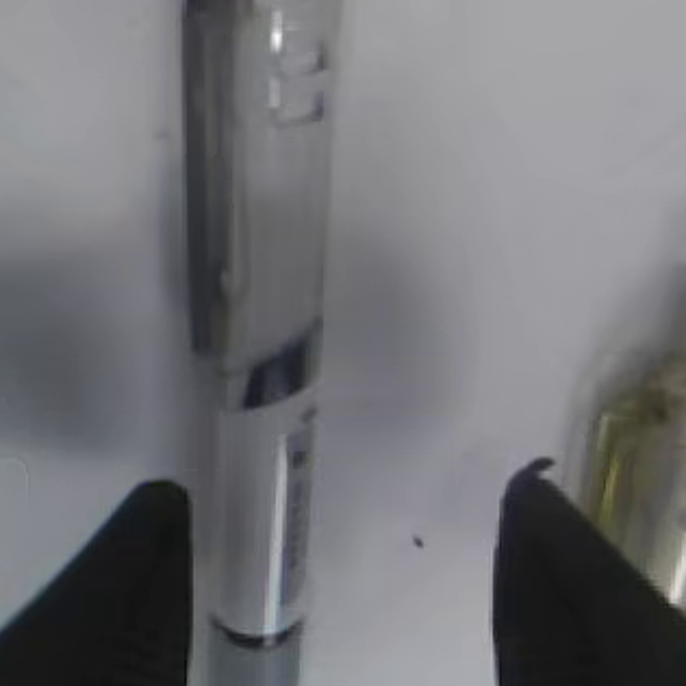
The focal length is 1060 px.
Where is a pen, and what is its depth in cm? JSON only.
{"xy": [263, 9], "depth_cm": 10.0}
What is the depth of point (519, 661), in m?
0.11
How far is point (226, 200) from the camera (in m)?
0.11
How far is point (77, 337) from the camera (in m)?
0.12
